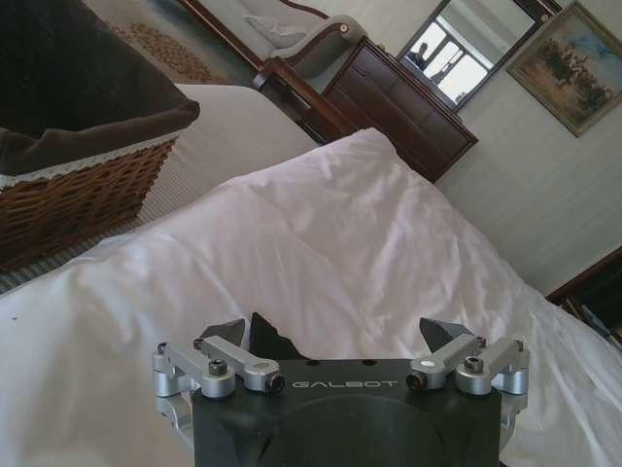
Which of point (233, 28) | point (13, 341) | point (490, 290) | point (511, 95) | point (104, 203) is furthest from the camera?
point (511, 95)

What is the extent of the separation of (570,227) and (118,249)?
12.531 feet

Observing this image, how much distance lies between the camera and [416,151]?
2.995 m

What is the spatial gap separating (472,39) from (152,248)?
340.5cm

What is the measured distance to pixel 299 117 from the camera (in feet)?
10.538

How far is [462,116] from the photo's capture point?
324.1cm

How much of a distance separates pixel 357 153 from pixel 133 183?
69.0 centimetres

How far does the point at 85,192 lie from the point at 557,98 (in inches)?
139.62

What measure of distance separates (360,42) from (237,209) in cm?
281.3

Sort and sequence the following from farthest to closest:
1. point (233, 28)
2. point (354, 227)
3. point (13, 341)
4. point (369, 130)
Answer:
point (233, 28) > point (369, 130) > point (354, 227) > point (13, 341)

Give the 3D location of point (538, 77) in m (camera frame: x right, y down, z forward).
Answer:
(1.779, -1.272, 2.994)

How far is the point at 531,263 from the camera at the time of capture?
348.7 centimetres

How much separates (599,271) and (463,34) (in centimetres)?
227.5

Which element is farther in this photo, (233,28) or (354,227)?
(233,28)

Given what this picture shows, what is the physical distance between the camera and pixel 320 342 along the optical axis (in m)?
0.430

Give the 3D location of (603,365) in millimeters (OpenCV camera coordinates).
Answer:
(932, 406, 1222)

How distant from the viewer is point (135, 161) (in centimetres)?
47.8

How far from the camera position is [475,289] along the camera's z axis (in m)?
0.969

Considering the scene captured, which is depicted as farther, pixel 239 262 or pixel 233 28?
pixel 233 28

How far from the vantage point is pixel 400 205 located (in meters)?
1.069

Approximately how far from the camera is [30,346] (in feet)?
0.695

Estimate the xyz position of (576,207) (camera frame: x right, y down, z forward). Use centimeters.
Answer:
(224.3, -26.5, 323.3)

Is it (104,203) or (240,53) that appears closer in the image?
(104,203)
